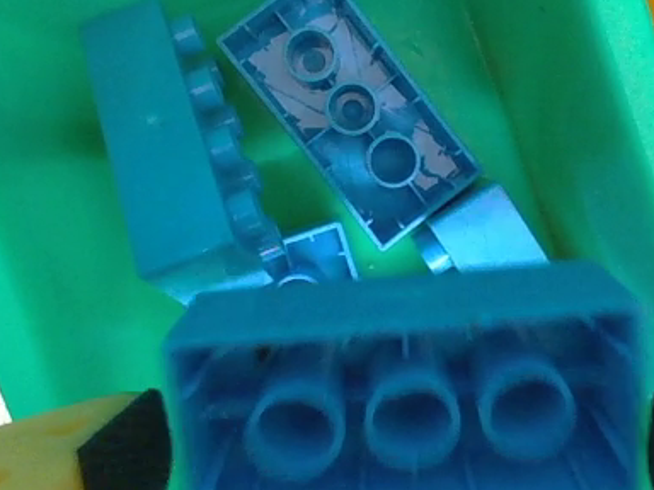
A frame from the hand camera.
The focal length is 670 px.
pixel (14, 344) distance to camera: 4.4 in.
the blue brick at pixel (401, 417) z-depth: 3.8 in.
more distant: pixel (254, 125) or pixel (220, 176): Pixel (254, 125).
